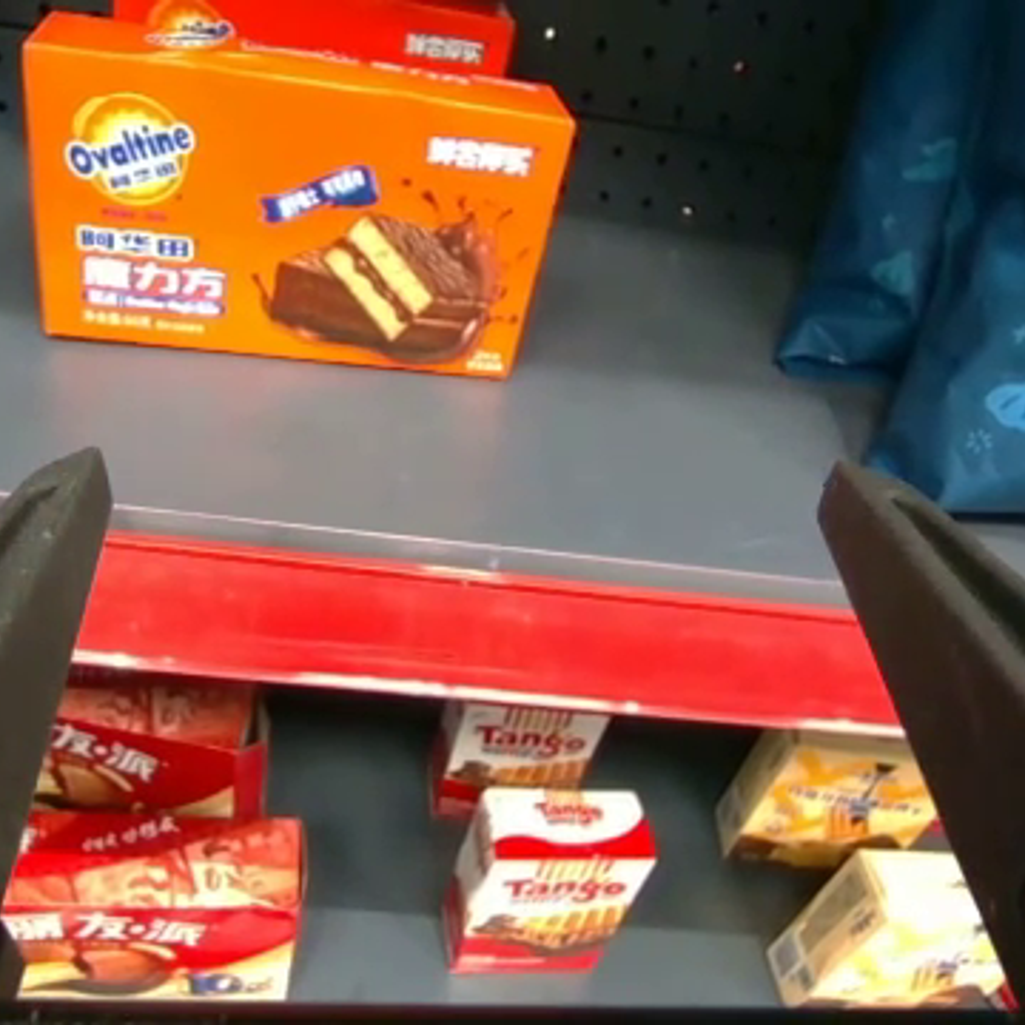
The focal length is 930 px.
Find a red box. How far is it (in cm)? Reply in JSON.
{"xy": [160, 738], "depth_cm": 55.3}
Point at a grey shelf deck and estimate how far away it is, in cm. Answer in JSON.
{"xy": [348, 741], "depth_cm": 70.2}
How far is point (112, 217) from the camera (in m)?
0.313
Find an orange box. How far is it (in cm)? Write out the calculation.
Position in the image: (291, 200)
Opposite edges: (33, 170), (543, 247)
Size in the image = sqrt((543 - 33)**2 + (247 - 170)**2) = 516 px
Physical size ~ 17.2 cm
Depth = focal length * physical size / size in the image = 930 * 17.2 / 516 = 31.0 cm
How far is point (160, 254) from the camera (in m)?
0.322
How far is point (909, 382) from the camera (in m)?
0.336
